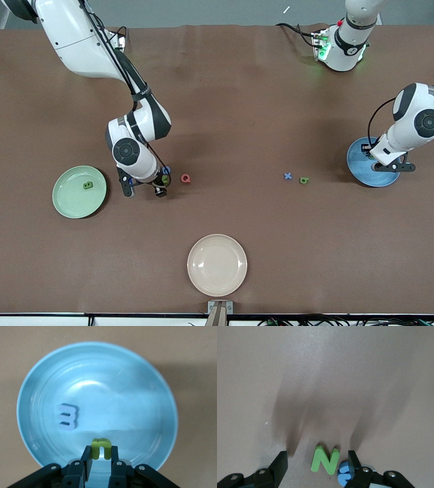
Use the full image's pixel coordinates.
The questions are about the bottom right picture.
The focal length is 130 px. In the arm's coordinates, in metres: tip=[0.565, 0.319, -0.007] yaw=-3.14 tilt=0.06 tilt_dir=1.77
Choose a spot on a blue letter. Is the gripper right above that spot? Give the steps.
Blue letter: pixel (344, 473)
Going straight down, the gripper lands at: (317, 455)
Offset right in the image ≈ 0.033 m
Offset up in the image ≈ -0.021 m
Image right, in the arm's axes = (cos(yaw), sin(yaw)) = (cos(-3.14), sin(-3.14)) = (-1.000, -0.002)
Image up, in the arm's axes = (-sin(yaw), cos(yaw)) = (0.002, -1.000)
Move = offset right * image right + offset up * image up = 0.033 * (-1.000, -0.002) + (-0.021) * (0.002, -1.000) = (-0.033, 0.021) m
New position = tip + move = (0.565, 0.319) + (-0.033, 0.021) = (0.532, 0.340) m
Distance to move = sqrt((-0.033)^2 + 0.021^2) = 0.039 m
Lined up (within 0.02 m)? 0.039 >= 0.02, so no
